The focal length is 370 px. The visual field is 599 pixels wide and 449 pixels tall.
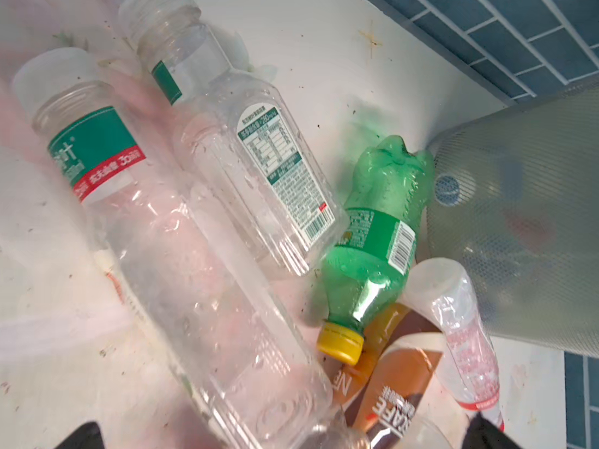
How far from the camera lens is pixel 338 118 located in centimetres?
31.8

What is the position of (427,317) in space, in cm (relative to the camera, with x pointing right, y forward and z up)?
(9.2, 27.2, -6.4)

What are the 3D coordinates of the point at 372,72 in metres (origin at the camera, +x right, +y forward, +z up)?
(0.068, 0.351, 0.134)

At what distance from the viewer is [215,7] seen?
0.831 ft

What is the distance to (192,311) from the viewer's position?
162mm

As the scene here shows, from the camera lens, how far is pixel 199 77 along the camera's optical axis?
0.194 meters

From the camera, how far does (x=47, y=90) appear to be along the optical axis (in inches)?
6.21

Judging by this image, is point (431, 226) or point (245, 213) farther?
point (431, 226)

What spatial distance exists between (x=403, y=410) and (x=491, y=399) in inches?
6.01

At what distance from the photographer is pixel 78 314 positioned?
0.617ft

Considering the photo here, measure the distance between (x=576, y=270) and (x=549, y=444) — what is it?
396mm

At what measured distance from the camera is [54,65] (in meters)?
0.159

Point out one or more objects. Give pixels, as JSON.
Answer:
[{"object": "long clear bottle", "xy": [191, 274]}, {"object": "square clear bottle", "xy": [259, 173]}]

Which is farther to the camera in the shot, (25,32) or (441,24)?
(441,24)

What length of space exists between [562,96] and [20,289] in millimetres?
388

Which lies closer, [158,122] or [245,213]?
[245,213]

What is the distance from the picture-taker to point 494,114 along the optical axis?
13.96 inches
